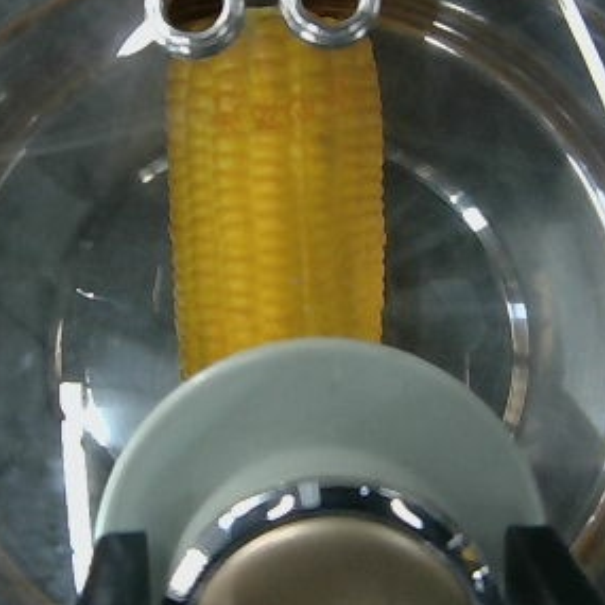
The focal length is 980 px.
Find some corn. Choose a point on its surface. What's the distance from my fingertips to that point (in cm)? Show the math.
Where the fingertips would meet: at (325, 578), depth ≈ 16.0 cm
Corn: at (272, 119), depth ≈ 21.3 cm
Ahead = object depth − fingertip depth = 21.3 − 16.0 = 5.3 cm
Right of the fingertips ≈ -0.8 cm
Down from the fingertips ≈ -8.0 cm
Straight-line distance = √(ahead² + right² + down²) = √(5.3² + (-0.8)² + (-8.0)²) = 9.6 cm
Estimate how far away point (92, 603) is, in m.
0.130
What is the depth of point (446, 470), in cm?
15.0
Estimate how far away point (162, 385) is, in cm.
28.1
